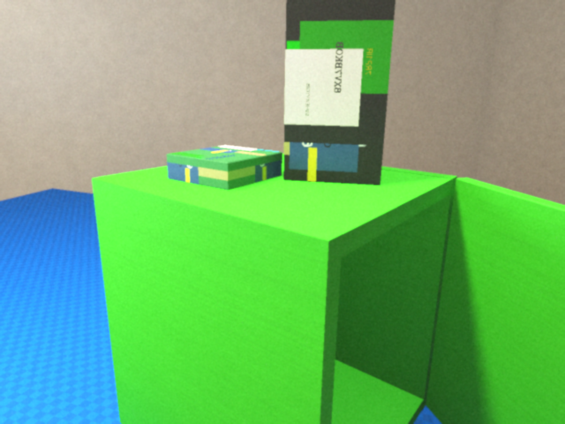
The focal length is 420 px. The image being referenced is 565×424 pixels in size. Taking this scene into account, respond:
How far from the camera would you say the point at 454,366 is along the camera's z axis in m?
0.469

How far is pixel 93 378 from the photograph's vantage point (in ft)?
1.871

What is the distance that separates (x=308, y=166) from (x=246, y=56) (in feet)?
8.513

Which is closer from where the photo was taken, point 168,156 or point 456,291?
point 168,156

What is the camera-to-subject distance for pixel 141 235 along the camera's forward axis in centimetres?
38.0

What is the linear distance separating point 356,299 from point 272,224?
30.4cm

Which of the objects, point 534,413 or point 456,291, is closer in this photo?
point 534,413

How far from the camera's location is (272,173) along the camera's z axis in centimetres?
42.6

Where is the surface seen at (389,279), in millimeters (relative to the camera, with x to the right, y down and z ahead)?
(130, 82, 511)

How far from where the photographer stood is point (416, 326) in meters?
0.502

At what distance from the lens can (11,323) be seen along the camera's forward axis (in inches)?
27.46

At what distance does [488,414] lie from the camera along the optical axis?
42.4cm

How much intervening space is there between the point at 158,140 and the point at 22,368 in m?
2.218

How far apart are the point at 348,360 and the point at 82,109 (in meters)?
2.350

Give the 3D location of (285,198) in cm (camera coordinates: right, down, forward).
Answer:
(0.3, -1.1, 35.2)

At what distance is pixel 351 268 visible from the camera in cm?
54.1

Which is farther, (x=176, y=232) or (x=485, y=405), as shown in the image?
(x=485, y=405)

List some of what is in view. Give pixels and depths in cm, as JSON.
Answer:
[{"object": "box", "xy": [224, 166], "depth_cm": 37.0}]
